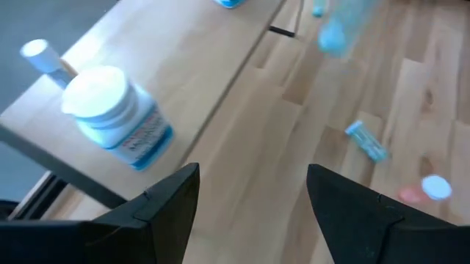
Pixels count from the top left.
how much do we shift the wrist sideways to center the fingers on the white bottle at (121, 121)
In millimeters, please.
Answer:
Around 83 millimeters to the left.
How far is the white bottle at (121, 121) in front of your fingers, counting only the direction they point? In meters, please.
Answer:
Still 0.046 meters.
